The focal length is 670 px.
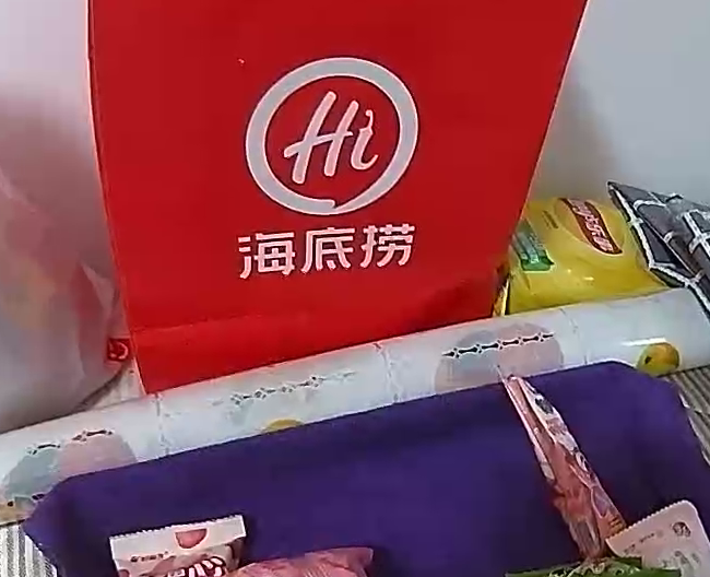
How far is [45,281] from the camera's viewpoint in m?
0.341

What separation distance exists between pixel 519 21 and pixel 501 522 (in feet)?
0.815

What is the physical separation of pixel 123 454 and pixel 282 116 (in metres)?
0.172

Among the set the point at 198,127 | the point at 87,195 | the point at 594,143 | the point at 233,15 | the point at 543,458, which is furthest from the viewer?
the point at 594,143

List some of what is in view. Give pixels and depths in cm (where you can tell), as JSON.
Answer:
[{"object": "red paper bag", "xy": [332, 143], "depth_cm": 32.0}, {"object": "rolled sheet", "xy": [223, 416], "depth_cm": 32.6}, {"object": "pale packet", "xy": [687, 569]}]

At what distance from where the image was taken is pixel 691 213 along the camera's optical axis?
420 mm

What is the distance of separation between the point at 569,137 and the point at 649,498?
29.7cm

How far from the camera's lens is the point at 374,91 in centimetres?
30.8

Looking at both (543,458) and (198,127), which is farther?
(543,458)

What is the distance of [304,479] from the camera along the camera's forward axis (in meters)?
0.330

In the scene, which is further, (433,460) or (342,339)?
(342,339)

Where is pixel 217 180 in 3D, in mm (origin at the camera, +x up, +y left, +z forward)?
(52, 67, 319)

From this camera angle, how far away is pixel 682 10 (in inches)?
17.95

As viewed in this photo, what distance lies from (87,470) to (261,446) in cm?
8.9

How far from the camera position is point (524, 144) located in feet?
1.123

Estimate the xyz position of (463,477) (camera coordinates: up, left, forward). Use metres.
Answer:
(-0.100, -0.056, 0.343)

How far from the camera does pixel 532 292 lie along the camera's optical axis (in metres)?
0.432

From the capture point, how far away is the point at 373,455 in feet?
1.123
